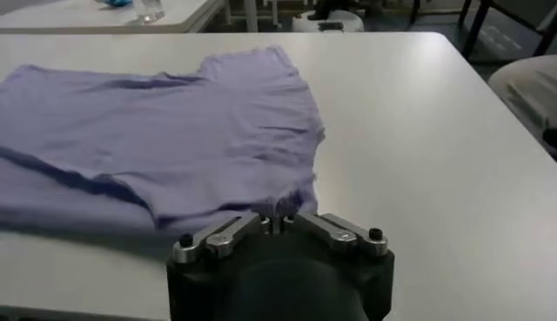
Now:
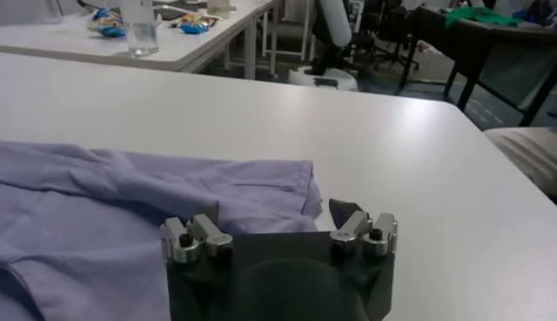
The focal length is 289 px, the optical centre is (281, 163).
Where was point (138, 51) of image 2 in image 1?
[147, 18]
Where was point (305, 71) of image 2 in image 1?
[308, 17]
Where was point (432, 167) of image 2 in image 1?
[411, 92]
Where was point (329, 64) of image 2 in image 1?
[333, 7]
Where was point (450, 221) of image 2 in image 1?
[418, 131]
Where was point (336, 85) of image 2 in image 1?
[341, 28]
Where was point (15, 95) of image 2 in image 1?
[57, 70]
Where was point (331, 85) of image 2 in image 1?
[336, 29]
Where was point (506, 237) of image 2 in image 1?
[461, 138]
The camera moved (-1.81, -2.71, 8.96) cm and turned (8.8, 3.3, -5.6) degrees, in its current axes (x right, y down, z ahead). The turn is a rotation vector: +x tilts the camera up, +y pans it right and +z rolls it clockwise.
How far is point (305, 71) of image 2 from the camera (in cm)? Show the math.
Match in image 1: (308, 17)
Lens distortion: small
Without the rotation = (308, 17) rotated by (-8.8, -3.3, 5.6) degrees = (301, 72)
Parallax in x = 301 − 305 = -4 px, too small to triangulate
Depth by eye ≈ 238.1 cm
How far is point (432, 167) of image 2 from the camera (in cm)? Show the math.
Match in image 1: (411, 92)
Lens distortion: small
Without the rotation = (411, 92) rotated by (-8.8, -3.3, 5.6) degrees = (393, 150)
Parallax in x = 393 − 432 = -39 px
Pixels from centre = 393 − 281 = 112 px
Depth = (focal length × move right − pixels from centre × move ahead) ÷ parallax = (289 × (-1.81) − 112 × 8.96) ÷ (-39) = (-523.09 − 1003.52) ÷ (-39) = -1526.61 ÷ (-39) = 39.1 cm
